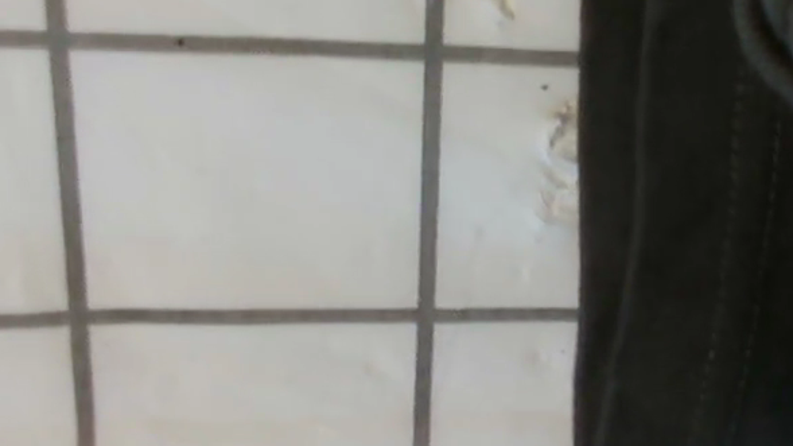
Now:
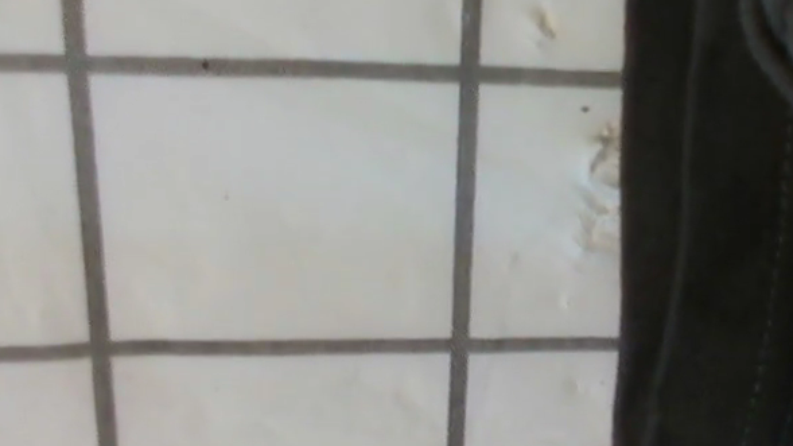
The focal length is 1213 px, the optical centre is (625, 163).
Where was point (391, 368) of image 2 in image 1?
[359, 337]
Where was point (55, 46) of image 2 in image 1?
[38, 23]
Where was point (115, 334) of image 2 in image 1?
[92, 303]
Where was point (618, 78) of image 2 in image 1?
[575, 58]
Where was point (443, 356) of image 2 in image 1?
[410, 325]
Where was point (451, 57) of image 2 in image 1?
[416, 36]
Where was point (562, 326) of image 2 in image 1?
[524, 297]
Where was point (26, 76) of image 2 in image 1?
[9, 51]
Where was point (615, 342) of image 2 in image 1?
[575, 313]
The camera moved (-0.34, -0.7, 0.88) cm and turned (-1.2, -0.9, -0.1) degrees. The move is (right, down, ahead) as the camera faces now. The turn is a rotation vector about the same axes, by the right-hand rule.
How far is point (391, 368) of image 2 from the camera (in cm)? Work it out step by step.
In image 1: (359, 337)
Lens distortion: small
Corrected for the turn = (359, 337) rotated by (1.2, 0.9, 0.1) degrees = (379, 310)
Parallax in y = 310 - 368 = -58 px
Pixels from centre = 310 - 163 = 147 px
Depth = (focal length * move down - pixels from centre * move ahead) / parallax = (1213 * (-0.7) - 147 * 0.88) / (-58) = (-849.1 - 129.36) / (-58) = -978.46 / (-58) = 16.9 cm
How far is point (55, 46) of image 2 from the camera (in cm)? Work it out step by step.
In image 1: (38, 23)
Lens distortion: small
Corrected for the turn = (38, 23) rotated by (1.2, 0.9, 0.1) degrees = (60, -3)
Parallax in y = -3 - 46 = -49 px
Pixels from centre = -3 - 163 = -166 px
Depth = (focal length * move down - pixels from centre * move ahead) / parallax = (1213 * (-0.7) - (-166) * 0.88) / (-49) = (-849.1 - (-146.08)) / (-49) = -703.02 / (-49) = 14.3 cm
